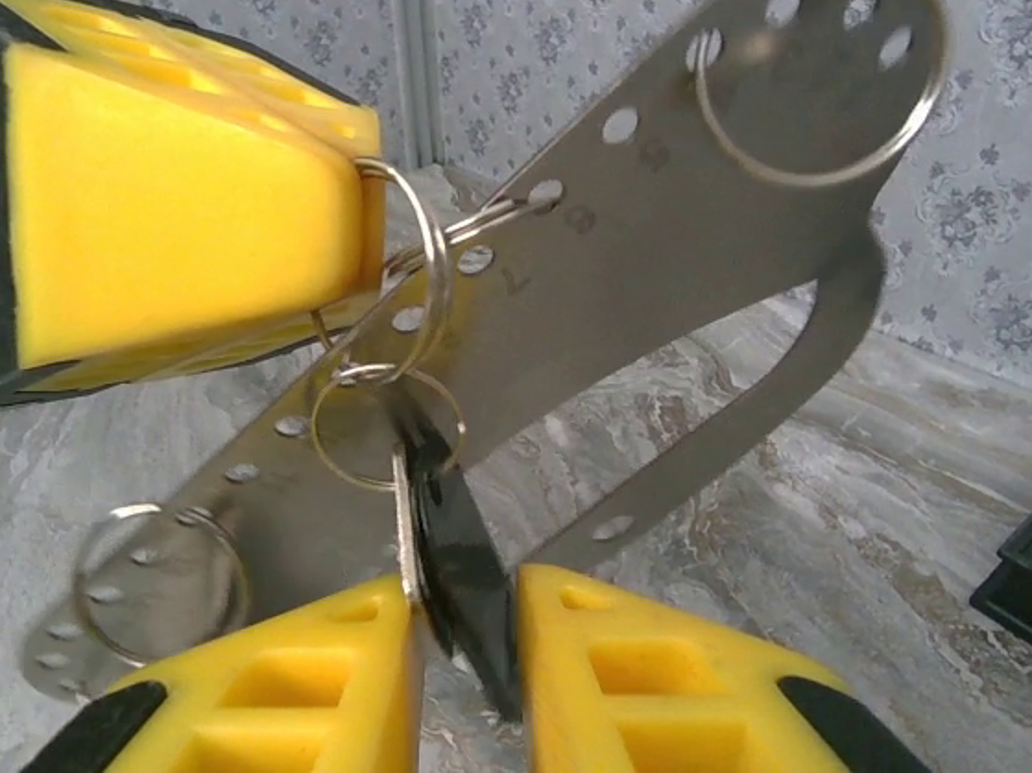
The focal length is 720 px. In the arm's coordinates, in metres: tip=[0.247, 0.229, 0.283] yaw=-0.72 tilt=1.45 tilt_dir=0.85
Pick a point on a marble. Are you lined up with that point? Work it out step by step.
Marble: pixel (842, 547)
Going straight down, the gripper lands at: (470, 603)
Error right in the picture ≈ 0.204 m
Error up in the picture ≈ 0.219 m
Picture right, in the arm's axes = (cos(yaw), sin(yaw)) = (cos(-0.72), sin(-0.72)) = (0.752, -0.659)
Picture up, in the arm's axes = (-sin(yaw), cos(yaw)) = (0.659, 0.752)
Move = error right * picture right + error up * picture up = 0.204 * (0.752, -0.659) + 0.219 * (0.659, 0.752) = (0.298, 0.030) m
Target = tip + move = (0.247, 0.229) + (0.298, 0.030) = (0.545, 0.259) m
Distance to move = sqrt(0.298^2 + 0.030^2) = 0.300 m
Lined up (within 0.02 m)? 0.300 >= 0.02, so no
